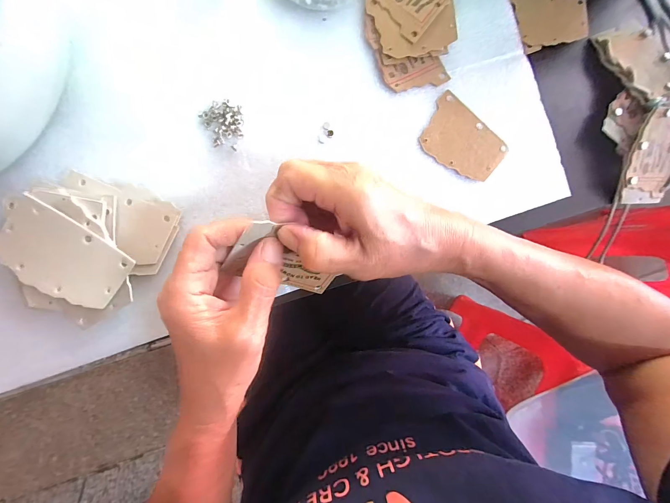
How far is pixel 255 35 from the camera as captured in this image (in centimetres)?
25.5

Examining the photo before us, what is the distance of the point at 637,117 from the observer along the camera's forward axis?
0.948 ft

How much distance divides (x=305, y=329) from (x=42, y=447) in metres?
1.057

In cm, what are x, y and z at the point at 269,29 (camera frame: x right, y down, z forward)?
(-5.5, -18.7, 25.8)

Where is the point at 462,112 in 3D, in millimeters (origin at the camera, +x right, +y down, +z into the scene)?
(114, -124, 273)

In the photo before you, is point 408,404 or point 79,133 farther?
point 408,404

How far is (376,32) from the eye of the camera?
26.6cm

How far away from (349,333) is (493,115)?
308 millimetres

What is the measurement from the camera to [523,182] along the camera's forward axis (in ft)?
0.905

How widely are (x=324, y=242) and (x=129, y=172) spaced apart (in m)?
0.182

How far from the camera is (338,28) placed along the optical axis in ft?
0.880

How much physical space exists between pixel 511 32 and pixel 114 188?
1.233ft

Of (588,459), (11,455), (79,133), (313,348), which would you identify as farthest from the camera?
(11,455)

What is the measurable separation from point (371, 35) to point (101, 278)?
0.293 m

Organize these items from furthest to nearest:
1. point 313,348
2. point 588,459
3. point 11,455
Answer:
point 11,455, point 588,459, point 313,348

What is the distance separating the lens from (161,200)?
9.58 inches

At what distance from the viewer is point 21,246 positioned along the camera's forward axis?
0.215 m

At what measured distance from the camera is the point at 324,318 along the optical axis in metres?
0.438

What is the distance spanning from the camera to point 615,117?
28.6cm

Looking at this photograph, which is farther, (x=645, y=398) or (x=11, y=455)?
(x=11, y=455)

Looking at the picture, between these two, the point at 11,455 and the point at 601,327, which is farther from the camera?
the point at 11,455

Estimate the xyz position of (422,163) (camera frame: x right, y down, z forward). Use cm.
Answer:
(7.8, -7.8, 27.0)

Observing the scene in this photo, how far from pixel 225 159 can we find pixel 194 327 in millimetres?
142
